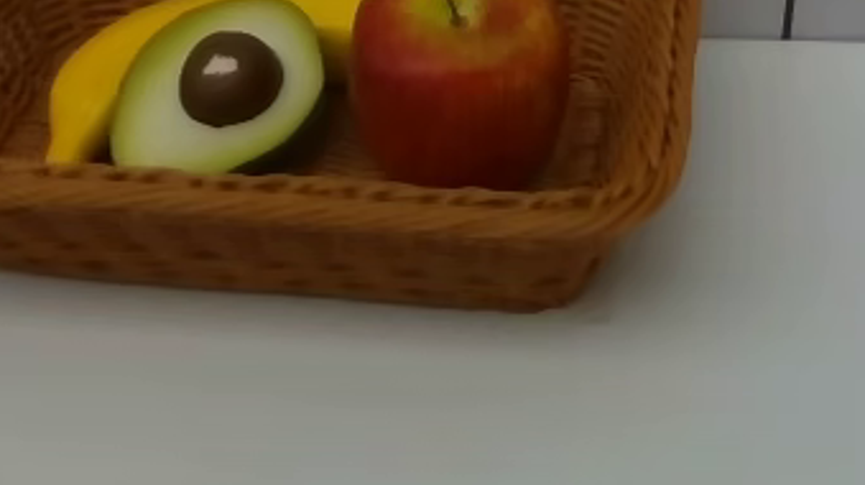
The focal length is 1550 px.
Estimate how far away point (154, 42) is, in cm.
59.1
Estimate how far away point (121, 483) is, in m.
0.51
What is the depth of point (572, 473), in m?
0.52
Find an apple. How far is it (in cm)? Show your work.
Location: (458, 34)
Edge pixels: (353, 67), (567, 75)
Span in the image = √((567 − 353)² + (75 − 67)²) = 214 px
Real span ≈ 7.7 cm
Depth = focal length × real span ÷ span in the image = 1550 × 7.7 ÷ 214 = 55.8 cm
